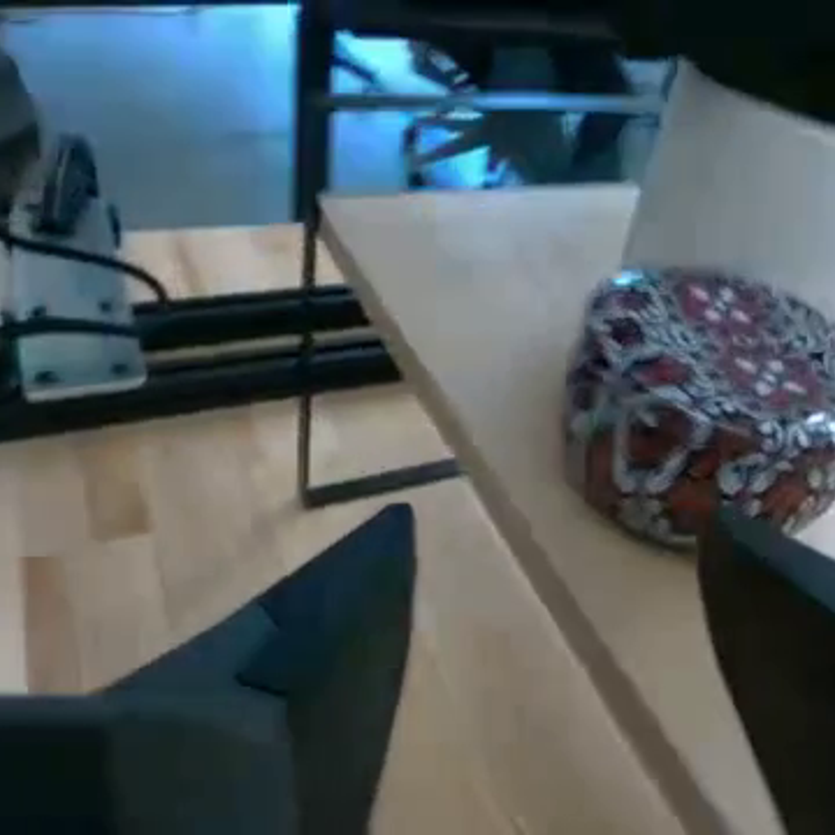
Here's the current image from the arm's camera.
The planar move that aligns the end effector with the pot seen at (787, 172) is 0.05 metres to the right and 0.05 metres up.
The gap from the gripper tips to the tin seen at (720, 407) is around 0.04 metres.
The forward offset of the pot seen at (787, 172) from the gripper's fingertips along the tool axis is 0.08 metres.
